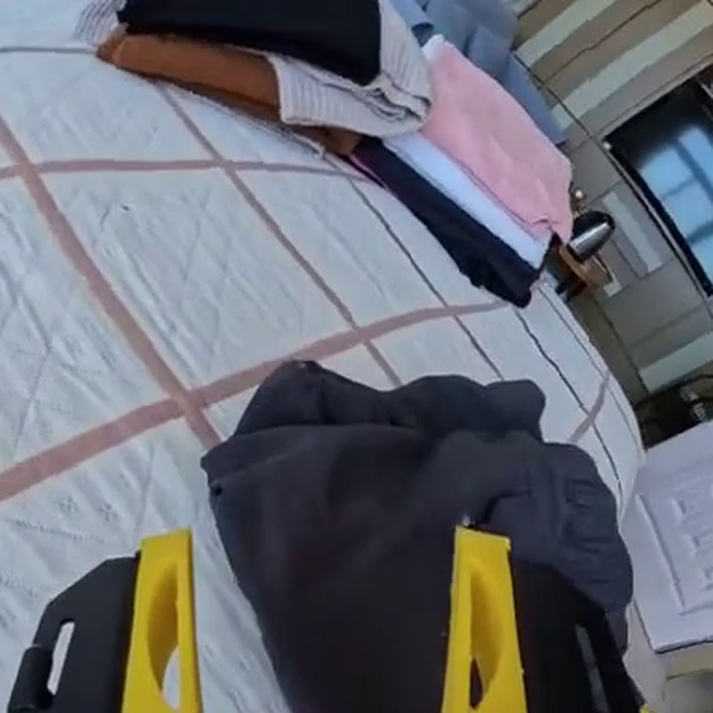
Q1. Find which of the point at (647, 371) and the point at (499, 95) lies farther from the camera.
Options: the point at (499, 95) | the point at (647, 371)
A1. the point at (647, 371)

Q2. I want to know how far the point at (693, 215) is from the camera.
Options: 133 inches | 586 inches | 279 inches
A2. 133 inches

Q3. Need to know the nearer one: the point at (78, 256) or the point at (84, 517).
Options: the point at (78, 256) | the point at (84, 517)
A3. the point at (84, 517)

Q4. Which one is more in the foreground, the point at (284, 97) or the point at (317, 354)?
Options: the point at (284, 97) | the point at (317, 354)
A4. the point at (317, 354)

